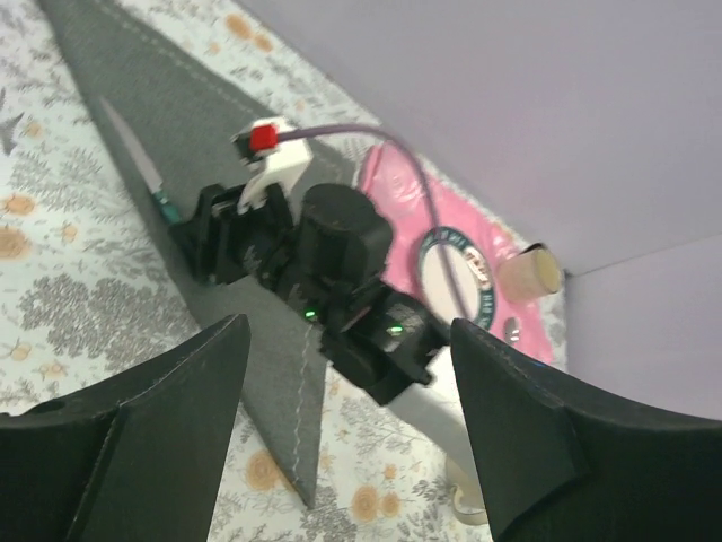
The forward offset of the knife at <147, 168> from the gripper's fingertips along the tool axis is 31.6 centimetres.
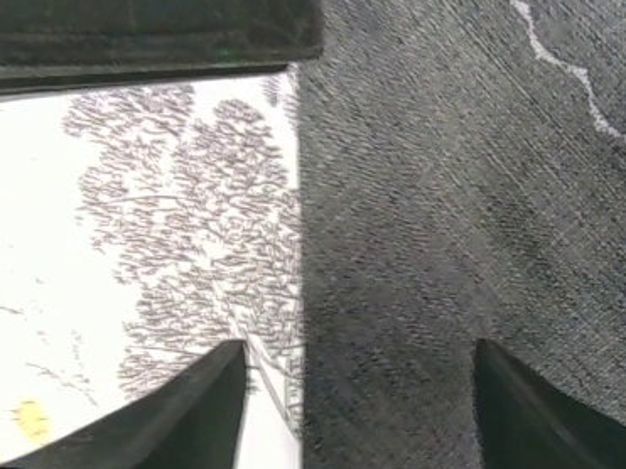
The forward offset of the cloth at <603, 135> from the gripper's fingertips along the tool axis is 3.6 centimetres.
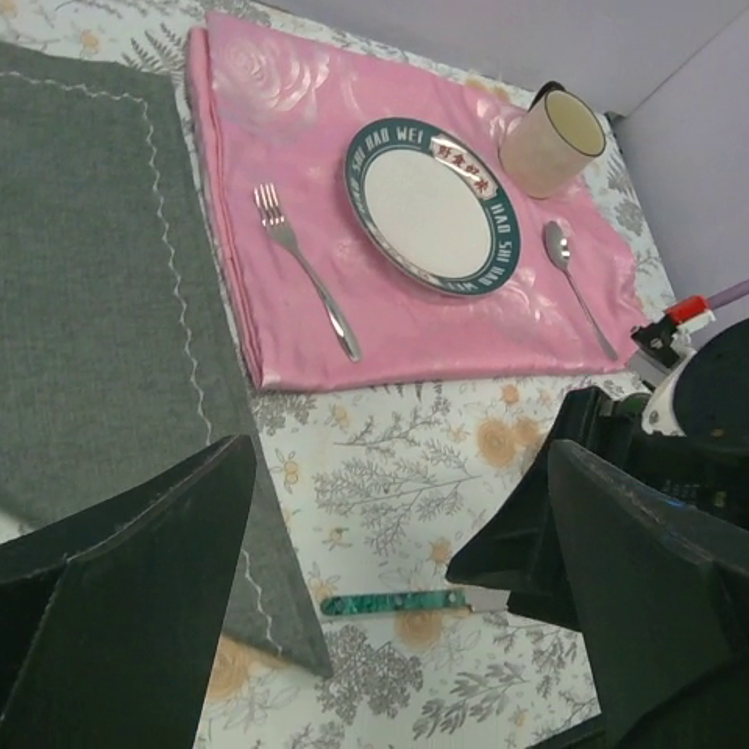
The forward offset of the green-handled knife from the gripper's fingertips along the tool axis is 8.4 centimetres.
